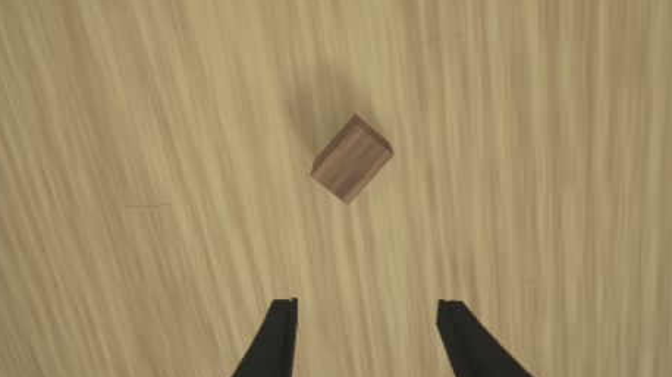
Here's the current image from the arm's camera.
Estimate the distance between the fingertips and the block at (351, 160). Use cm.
roughly 10.6 centimetres

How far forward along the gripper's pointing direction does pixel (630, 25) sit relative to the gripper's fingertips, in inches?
Around 4.9 inches to go.

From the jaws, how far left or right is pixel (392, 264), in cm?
Roughly 2.7 centimetres to the right.

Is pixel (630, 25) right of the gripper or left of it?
Right, I think.

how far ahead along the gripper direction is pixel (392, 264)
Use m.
Around 0.127 metres to go.

